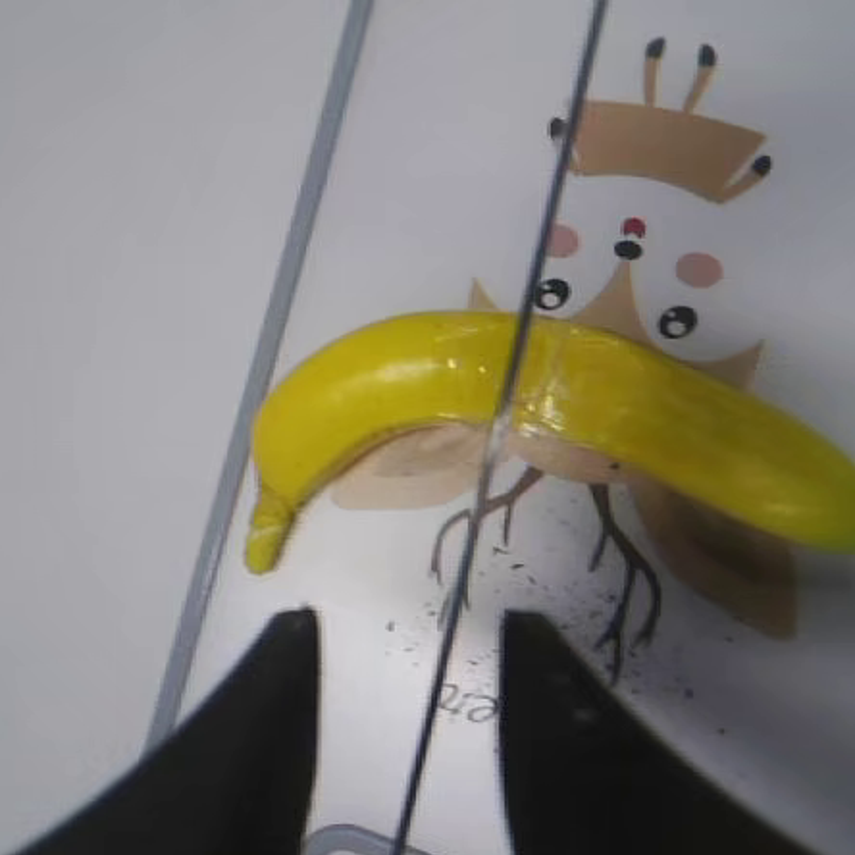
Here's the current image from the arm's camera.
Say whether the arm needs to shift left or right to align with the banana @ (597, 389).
Right, I think.
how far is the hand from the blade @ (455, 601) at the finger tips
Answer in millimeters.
172 millimeters away.
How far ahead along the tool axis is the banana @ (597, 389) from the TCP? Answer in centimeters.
Approx. 14.6 centimeters.
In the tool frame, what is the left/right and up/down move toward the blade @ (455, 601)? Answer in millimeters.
Move the gripper 17 millimeters to the right and 78 millimeters down.
